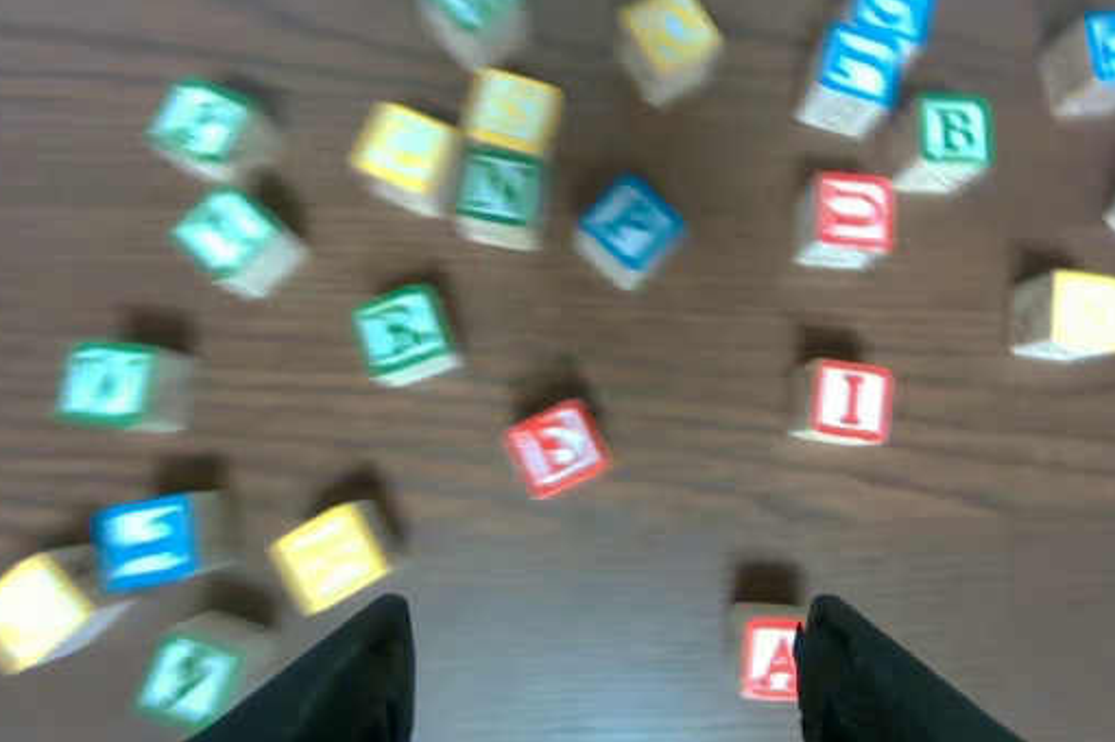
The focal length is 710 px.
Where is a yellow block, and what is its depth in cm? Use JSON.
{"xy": [330, 561], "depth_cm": 25.8}
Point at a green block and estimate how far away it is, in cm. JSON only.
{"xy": [400, 321], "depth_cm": 26.8}
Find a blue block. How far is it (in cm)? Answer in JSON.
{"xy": [142, 531], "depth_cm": 25.5}
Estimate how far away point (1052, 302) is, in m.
0.284
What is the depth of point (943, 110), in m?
0.289
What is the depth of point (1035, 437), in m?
0.307
